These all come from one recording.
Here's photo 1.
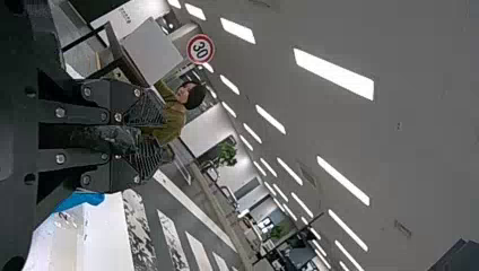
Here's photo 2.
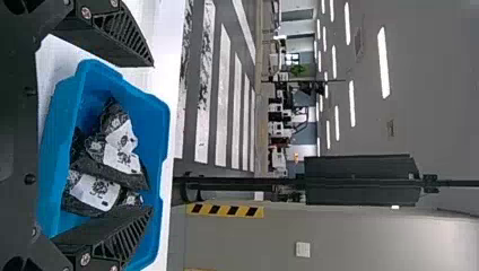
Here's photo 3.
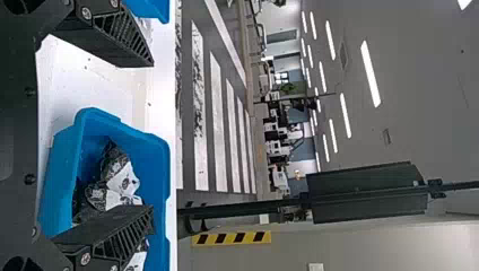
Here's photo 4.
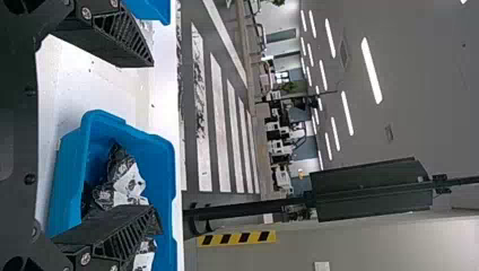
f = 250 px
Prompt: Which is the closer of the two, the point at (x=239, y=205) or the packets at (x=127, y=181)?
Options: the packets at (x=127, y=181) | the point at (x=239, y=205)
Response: the packets at (x=127, y=181)

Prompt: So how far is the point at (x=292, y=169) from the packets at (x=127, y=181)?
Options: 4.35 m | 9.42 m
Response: 9.42 m

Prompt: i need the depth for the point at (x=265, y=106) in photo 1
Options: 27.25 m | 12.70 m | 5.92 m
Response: 5.92 m

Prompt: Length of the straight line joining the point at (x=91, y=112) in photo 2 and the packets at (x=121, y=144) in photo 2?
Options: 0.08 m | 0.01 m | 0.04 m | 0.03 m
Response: 0.08 m

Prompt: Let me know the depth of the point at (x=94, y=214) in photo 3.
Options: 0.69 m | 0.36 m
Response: 0.36 m

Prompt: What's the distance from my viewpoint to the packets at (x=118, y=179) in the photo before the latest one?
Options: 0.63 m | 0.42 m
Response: 0.42 m

